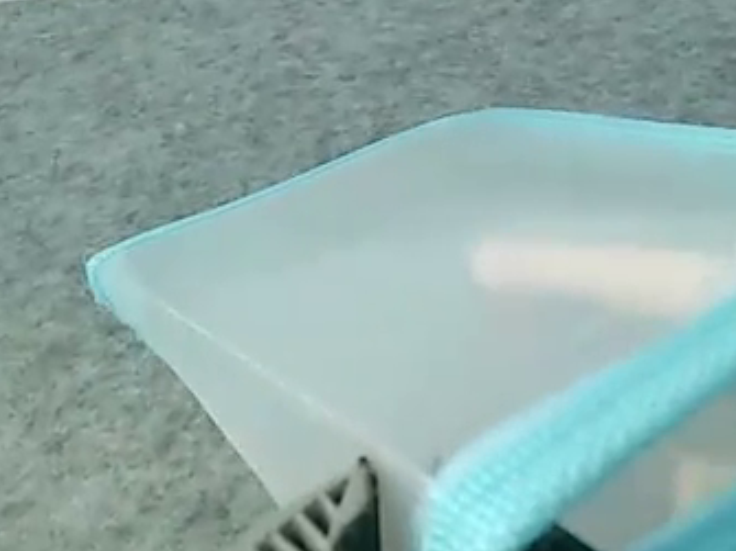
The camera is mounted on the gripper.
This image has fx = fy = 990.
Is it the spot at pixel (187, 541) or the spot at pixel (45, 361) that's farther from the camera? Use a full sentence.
Looking at the spot at pixel (187, 541) and the spot at pixel (45, 361), the one further back is the spot at pixel (45, 361).

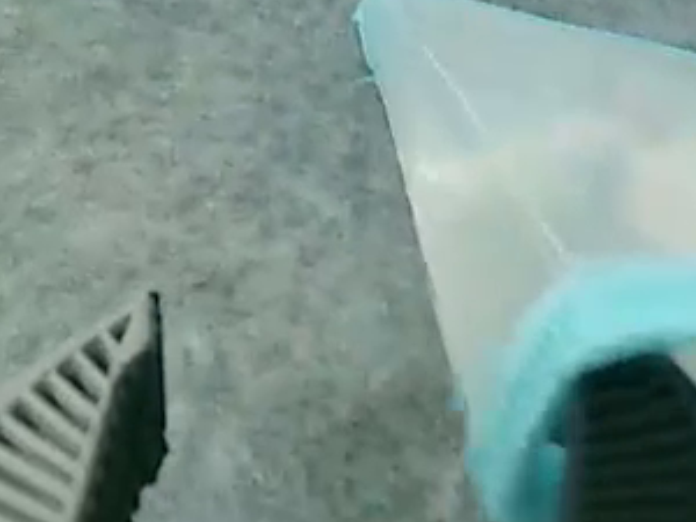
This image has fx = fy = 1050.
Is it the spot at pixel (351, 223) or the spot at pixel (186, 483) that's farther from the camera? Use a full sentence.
Looking at the spot at pixel (351, 223) and the spot at pixel (186, 483), the one further back is the spot at pixel (351, 223).

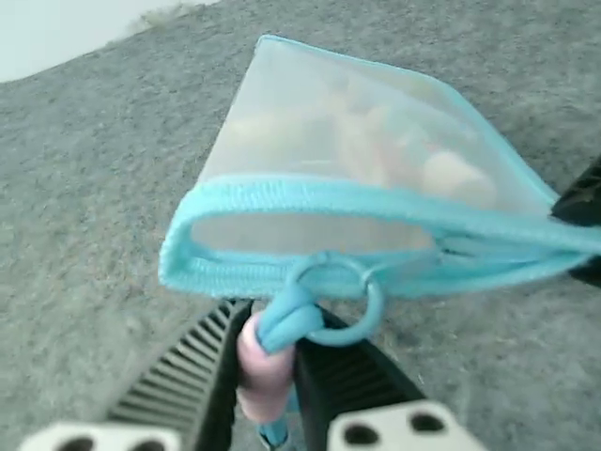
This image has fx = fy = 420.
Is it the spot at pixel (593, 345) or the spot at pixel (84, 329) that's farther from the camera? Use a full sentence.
Looking at the spot at pixel (593, 345) and the spot at pixel (84, 329), the one further back is the spot at pixel (84, 329).

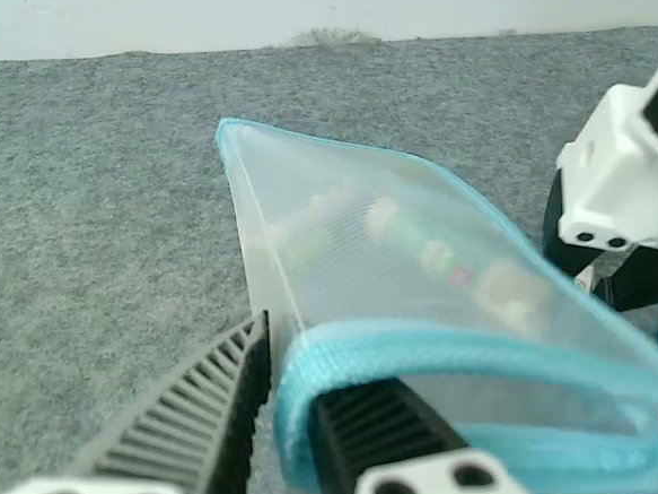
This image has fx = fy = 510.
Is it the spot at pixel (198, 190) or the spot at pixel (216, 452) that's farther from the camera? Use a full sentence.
Looking at the spot at pixel (198, 190) and the spot at pixel (216, 452), the one further back is the spot at pixel (198, 190).

